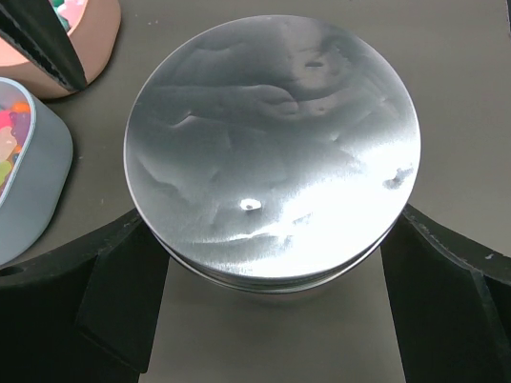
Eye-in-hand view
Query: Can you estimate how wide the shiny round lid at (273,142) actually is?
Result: Somewhere near 3.2 inches.
